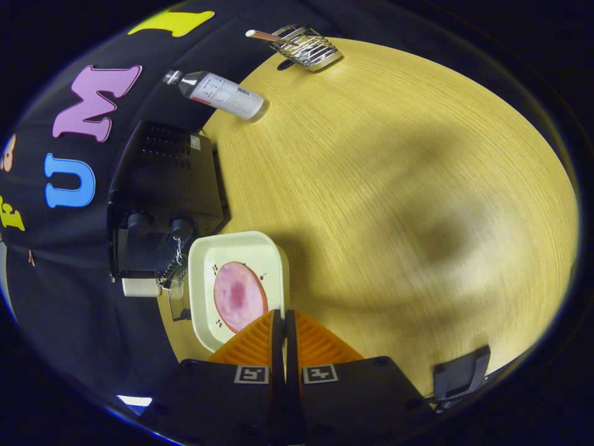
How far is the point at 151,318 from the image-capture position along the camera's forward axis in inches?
30.34

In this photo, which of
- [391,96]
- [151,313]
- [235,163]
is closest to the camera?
[391,96]

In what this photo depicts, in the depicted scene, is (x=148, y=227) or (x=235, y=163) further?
(x=235, y=163)

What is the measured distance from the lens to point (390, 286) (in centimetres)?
15.9

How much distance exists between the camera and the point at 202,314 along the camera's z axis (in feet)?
0.660

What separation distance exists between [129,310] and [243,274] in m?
1.086

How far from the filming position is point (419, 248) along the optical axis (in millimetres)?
147

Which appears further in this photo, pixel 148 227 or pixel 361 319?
pixel 148 227

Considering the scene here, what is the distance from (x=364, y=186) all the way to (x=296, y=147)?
115mm

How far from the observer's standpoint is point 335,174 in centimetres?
20.9

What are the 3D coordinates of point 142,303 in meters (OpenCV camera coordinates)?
(-0.823, 0.493, 0.769)

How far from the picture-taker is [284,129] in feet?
0.880

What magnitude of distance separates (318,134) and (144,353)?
135.0 centimetres

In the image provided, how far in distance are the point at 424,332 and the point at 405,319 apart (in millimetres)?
26

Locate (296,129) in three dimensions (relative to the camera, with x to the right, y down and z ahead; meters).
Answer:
(0.001, -0.148, 0.252)

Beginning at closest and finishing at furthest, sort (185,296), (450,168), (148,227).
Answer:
(450,168) → (148,227) → (185,296)

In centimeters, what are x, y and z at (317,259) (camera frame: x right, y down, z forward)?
(2.3, 4.4, 21.4)

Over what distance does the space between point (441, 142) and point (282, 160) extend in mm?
199

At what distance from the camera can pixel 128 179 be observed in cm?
19.1

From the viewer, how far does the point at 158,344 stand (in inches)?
28.62

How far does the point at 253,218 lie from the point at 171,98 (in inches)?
24.25

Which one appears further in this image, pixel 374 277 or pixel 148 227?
pixel 148 227

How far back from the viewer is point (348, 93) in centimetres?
20.1
